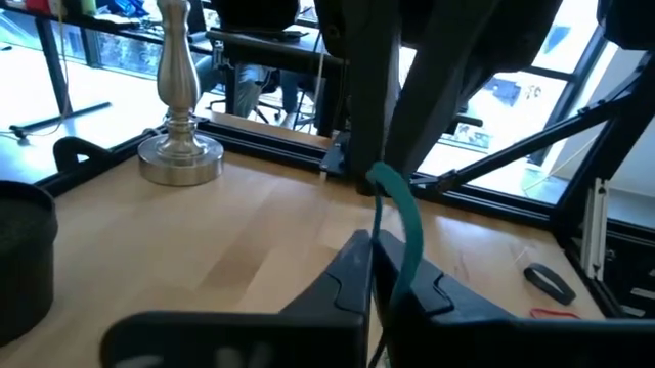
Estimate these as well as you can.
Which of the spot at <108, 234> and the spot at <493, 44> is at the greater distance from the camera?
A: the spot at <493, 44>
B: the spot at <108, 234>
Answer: B: the spot at <108, 234>
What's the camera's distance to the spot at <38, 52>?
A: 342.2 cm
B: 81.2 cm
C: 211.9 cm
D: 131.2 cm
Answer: A: 342.2 cm
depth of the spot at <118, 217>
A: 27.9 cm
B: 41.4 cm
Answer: B: 41.4 cm
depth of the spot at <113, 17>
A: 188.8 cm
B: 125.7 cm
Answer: A: 188.8 cm
